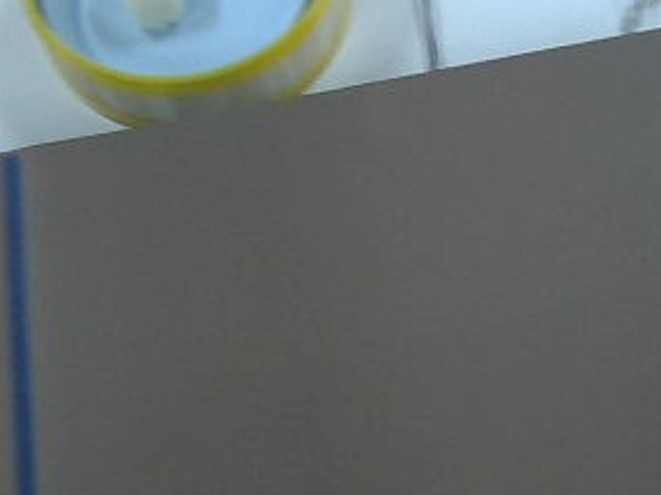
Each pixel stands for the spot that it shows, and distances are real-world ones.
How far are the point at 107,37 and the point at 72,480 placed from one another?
303mm

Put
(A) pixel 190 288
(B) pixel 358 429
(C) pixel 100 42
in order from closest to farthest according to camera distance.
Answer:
(B) pixel 358 429 < (A) pixel 190 288 < (C) pixel 100 42

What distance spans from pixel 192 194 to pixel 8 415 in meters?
0.154

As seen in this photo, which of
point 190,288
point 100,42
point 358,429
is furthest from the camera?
point 100,42

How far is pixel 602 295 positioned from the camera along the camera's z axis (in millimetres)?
576

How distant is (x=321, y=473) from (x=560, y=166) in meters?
0.221

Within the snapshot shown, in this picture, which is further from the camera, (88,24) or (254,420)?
(88,24)

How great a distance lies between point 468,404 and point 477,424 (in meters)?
0.012

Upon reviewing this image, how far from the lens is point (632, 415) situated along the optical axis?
548 mm

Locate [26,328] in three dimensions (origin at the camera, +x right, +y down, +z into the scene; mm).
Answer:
(-163, 44, 604)

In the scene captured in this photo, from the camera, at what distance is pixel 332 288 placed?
59.5cm

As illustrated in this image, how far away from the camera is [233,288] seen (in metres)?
0.601

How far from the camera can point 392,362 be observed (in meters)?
0.574

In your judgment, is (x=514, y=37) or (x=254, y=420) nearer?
(x=254, y=420)

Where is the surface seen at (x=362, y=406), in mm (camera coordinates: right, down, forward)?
(17, 84, 566)

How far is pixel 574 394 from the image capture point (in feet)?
1.823

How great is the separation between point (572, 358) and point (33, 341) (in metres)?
0.290

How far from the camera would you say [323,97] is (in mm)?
644

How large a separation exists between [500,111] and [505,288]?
0.369 feet

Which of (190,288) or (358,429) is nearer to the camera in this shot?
(358,429)

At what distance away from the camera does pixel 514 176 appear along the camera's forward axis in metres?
0.611

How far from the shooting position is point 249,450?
0.563 m

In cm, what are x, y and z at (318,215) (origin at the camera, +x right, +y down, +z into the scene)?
(-0.6, -1.8, 61.4)
